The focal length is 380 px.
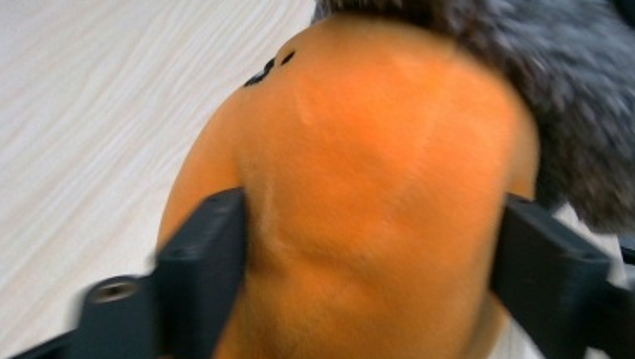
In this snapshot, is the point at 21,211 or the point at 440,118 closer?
the point at 440,118

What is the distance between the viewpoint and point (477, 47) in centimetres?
10.2

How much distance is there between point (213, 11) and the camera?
0.360m

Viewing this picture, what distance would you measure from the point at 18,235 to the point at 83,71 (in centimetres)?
15.2

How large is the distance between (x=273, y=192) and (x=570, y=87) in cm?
8.6

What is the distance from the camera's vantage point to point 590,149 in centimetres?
10.7

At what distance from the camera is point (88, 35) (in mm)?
338

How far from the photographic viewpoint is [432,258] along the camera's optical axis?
74 mm

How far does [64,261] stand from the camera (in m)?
0.194

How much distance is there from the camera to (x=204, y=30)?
33.9 cm

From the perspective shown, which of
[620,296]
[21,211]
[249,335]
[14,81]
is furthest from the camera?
[14,81]

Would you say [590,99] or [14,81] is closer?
[590,99]

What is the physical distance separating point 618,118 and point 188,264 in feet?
0.382

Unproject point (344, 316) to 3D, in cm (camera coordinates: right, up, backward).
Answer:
(0.6, -2.8, -7.5)

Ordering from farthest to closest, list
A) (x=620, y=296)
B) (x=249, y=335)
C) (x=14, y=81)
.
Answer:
(x=14, y=81)
(x=249, y=335)
(x=620, y=296)

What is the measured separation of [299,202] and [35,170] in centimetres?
23.1

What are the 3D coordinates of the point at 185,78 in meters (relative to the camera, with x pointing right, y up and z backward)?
(-0.101, 0.077, -0.293)

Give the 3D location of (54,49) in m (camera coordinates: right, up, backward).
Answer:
(-0.223, 0.110, -0.325)

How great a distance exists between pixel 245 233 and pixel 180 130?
0.614 feet

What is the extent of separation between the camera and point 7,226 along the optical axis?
21.0cm

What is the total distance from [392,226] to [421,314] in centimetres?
1.9

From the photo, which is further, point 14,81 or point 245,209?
point 14,81

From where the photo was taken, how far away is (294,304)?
79mm
